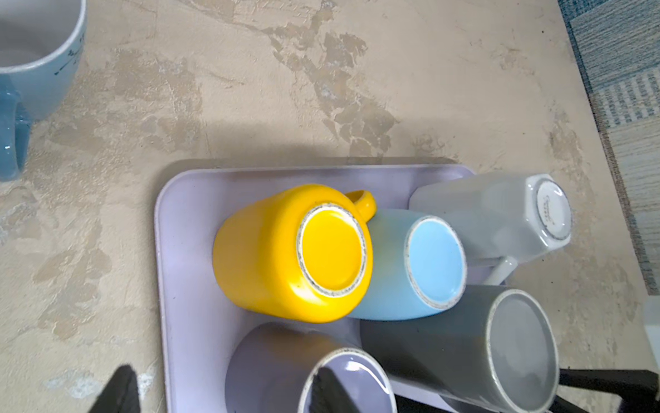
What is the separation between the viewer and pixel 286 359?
24.6cm

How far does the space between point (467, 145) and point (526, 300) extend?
0.247 meters

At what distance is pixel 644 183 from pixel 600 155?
0.094 metres

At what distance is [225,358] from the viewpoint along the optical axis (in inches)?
11.02

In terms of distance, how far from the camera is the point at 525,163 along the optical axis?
1.907ft

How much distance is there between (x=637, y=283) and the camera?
0.691m

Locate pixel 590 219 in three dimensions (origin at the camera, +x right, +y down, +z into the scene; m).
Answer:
(0.358, 0.012, 0.650)

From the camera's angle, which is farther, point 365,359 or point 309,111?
point 309,111

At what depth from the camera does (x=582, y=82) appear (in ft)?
2.598

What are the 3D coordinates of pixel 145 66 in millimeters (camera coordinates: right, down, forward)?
(-151, -108, 276)

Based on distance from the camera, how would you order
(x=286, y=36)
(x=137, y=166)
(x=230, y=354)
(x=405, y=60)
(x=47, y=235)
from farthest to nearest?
(x=405, y=60) → (x=286, y=36) → (x=230, y=354) → (x=137, y=166) → (x=47, y=235)

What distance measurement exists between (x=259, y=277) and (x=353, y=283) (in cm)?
5.7

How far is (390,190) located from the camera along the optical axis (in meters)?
0.415

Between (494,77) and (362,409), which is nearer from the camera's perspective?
(362,409)

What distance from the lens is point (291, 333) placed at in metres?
0.275

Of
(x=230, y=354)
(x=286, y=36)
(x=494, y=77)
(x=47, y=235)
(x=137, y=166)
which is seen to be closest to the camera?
(x=47, y=235)

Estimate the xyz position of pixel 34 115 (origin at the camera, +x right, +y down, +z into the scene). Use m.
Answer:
(-0.187, -0.053, 0.199)

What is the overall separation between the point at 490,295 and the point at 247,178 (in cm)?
19.4

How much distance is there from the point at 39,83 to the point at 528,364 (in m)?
0.348

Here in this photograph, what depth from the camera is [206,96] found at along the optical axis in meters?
0.306

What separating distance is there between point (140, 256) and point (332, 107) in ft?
0.768

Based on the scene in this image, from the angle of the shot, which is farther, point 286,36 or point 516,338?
point 286,36

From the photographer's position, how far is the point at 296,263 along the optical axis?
0.217 meters
